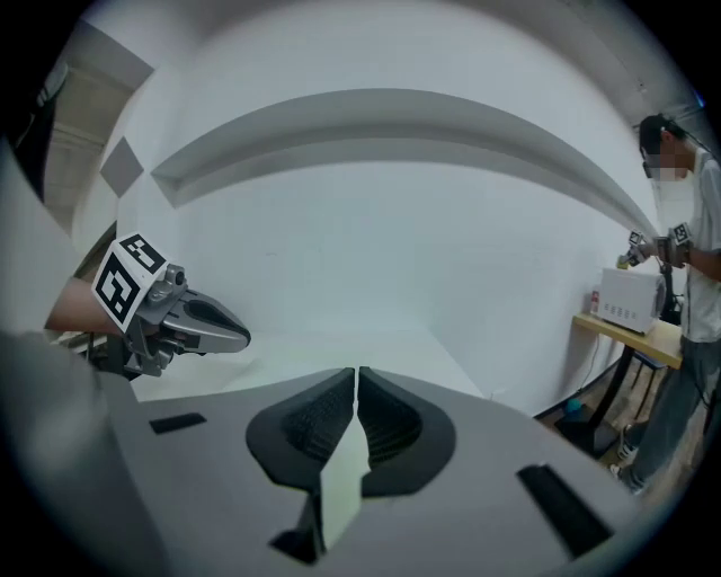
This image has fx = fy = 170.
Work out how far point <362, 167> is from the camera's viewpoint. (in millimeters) approx. 501 millimeters
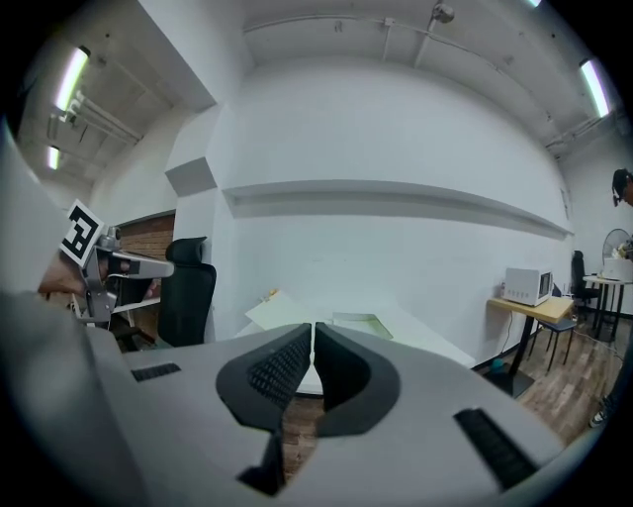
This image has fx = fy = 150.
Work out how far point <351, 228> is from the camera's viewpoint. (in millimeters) approx. 912 millimeters
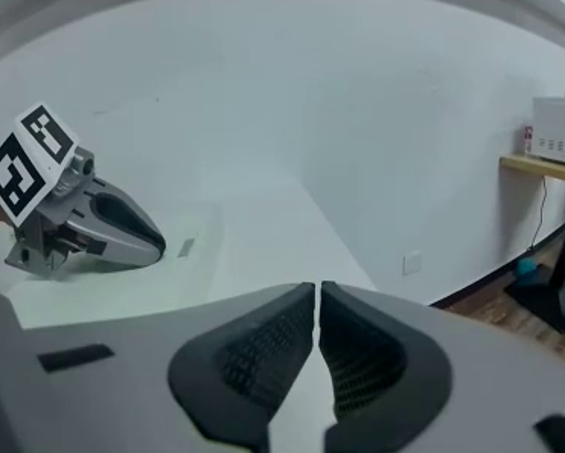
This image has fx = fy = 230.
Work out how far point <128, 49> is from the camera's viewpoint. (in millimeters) approx. 468 millimeters
